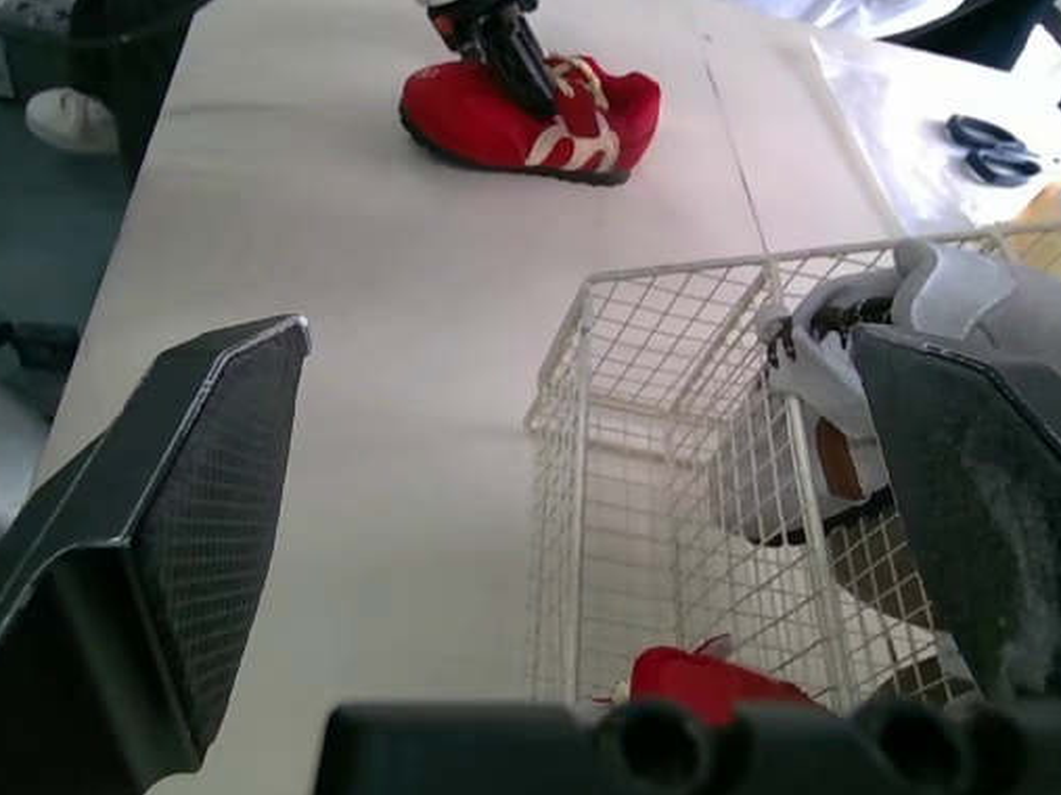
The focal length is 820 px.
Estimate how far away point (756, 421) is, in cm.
30.5
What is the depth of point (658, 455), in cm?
39.6
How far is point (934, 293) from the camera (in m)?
0.227
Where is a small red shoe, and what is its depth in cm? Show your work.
Pixel: (457, 111)
Endpoints: (403, 96), (654, 129)
Apparent span = √((654 - 403)² + (129 - 96)²) = 253 px
Physical span ≈ 15.5 cm
Distance from the camera = focal length × physical span / apparent span = 820 × 15.5 / 253 = 50.2 cm
